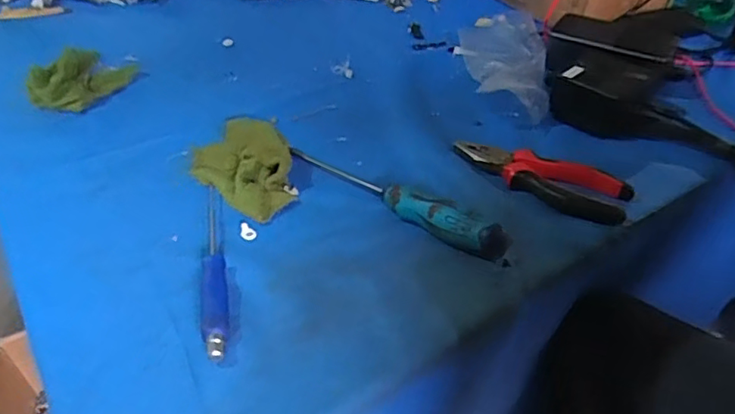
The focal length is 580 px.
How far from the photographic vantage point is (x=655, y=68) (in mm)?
587

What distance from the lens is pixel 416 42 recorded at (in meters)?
0.737

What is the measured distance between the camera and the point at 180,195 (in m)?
0.527

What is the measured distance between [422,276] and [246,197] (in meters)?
0.172

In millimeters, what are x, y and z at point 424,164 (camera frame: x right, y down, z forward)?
(52, -39, 525)

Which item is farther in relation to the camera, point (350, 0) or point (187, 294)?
point (350, 0)

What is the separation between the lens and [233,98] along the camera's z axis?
2.156 ft

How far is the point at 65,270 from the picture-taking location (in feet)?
1.514

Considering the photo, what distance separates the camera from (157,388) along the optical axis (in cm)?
37.1

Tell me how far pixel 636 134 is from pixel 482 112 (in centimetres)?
15.1

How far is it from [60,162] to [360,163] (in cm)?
30.6

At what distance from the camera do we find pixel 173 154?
581mm

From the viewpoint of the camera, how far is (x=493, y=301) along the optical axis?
42.2cm

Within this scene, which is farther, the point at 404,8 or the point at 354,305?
the point at 404,8

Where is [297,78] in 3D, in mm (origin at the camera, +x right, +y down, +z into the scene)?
(-82, -152, 683)

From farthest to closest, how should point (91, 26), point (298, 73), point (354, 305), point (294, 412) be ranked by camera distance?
1. point (91, 26)
2. point (298, 73)
3. point (354, 305)
4. point (294, 412)

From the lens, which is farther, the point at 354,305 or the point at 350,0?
the point at 350,0

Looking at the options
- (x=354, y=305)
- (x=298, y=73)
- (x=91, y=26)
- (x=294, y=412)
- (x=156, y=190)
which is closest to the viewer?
(x=294, y=412)

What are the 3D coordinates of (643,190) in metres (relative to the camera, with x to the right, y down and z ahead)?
(0.246, -0.015, 0.517)

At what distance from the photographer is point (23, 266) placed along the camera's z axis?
0.464 metres

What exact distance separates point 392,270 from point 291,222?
0.356 ft

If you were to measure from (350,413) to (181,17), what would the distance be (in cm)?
66.3

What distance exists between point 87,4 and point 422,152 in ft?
2.097
